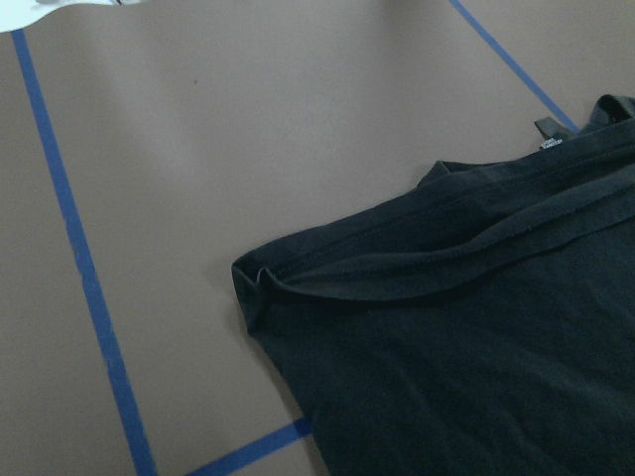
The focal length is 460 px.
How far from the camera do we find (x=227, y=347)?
0.282m

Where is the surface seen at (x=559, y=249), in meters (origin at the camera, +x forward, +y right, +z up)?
(0.332, 0.174, -0.006)

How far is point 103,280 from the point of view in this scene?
0.967 feet

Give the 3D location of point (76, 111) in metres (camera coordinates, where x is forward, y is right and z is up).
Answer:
(0.357, -0.187, 0.100)

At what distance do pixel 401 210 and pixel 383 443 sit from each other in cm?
15.9

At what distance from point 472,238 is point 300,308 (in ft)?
0.447

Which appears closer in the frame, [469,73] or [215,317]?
[215,317]

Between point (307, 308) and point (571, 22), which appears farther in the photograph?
point (571, 22)

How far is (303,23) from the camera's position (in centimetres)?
43.0

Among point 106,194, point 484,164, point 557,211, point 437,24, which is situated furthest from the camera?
point 437,24

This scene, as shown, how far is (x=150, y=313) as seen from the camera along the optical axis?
0.942 ft

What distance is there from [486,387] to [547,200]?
15.8 cm

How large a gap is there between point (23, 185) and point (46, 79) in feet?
0.340

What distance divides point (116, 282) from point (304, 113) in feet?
0.635

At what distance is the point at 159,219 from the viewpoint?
31.9cm

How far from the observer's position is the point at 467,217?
338 millimetres

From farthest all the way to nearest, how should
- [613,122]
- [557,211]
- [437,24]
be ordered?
[437,24] > [613,122] > [557,211]

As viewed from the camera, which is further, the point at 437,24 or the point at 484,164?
the point at 437,24

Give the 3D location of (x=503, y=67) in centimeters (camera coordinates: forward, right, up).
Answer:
(42.6, 17.2, 16.0)

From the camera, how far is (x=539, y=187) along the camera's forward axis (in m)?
0.358

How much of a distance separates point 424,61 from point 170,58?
22.4 cm

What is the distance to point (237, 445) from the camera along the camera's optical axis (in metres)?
0.256

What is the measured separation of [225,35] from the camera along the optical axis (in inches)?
16.25
